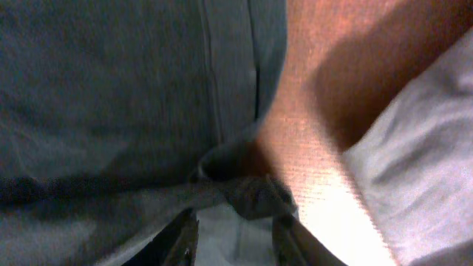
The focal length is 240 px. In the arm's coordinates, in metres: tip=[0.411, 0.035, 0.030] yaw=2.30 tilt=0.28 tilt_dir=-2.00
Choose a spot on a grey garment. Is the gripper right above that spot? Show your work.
Grey garment: at (409, 161)
Spot straight below the gripper: (241, 189)
Offset right in the image: about 0.065 m
Offset up in the image: about 0.025 m
Image right, in the arm's axes = (cos(yaw), sin(yaw)) = (cos(2.30), sin(2.30)) = (-0.666, 0.746)
Image up, in the arm's axes = (-sin(yaw), cos(yaw)) = (-0.746, -0.666)
Move = offset right * image right + offset up * image up = 0.065 * (-0.666, 0.746) + 0.025 * (-0.746, -0.666) = (-0.062, 0.032) m
Goal = tip + move = (0.411, 0.035) + (-0.062, 0.032) = (0.349, 0.067) m
Distance to move = sqrt((-0.062)^2 + 0.032^2) = 0.070 m
Lined up (within 0.02 m)? 0.070 >= 0.02, so no
